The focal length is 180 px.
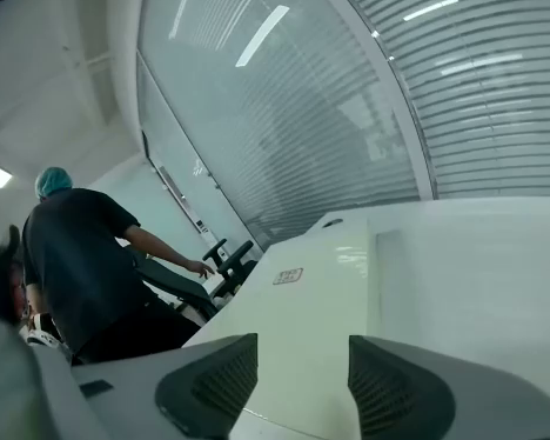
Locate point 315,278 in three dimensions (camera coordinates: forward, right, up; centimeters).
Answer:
(23.1, 5.5, -8.0)

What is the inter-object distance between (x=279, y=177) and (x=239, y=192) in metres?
0.37

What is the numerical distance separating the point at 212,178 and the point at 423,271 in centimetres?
117.0

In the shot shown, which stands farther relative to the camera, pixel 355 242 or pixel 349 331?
pixel 355 242

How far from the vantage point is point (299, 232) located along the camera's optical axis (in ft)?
2.65

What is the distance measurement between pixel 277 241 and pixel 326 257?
0.75 m

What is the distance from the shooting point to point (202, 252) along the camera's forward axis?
9.328 ft

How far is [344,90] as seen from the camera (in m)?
0.35

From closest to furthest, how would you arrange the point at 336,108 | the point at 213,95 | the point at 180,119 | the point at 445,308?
the point at 445,308 → the point at 336,108 → the point at 213,95 → the point at 180,119

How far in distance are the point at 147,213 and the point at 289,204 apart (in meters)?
2.68

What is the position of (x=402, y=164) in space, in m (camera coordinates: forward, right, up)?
(0.344, 0.289, 0.140)

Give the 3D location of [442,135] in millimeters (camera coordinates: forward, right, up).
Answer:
(247, 321, 184)

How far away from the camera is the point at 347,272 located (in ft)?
0.67

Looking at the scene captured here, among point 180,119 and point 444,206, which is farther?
point 180,119

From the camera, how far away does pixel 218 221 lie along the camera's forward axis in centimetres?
152.8

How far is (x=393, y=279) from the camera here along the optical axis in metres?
0.21

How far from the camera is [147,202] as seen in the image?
2.54m

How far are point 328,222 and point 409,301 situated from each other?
35.6 centimetres

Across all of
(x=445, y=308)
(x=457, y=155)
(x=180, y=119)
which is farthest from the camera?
(x=180, y=119)

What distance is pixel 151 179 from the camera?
8.526 ft

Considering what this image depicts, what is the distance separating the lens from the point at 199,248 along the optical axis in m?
2.83

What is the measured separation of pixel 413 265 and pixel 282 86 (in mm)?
545

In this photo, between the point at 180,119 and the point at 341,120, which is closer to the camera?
the point at 341,120
